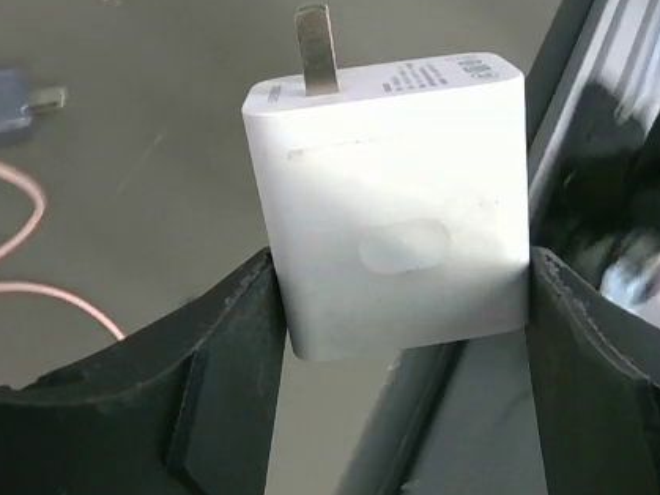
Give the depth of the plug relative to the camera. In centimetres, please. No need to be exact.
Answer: 12
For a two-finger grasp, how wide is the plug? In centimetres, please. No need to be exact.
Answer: 5
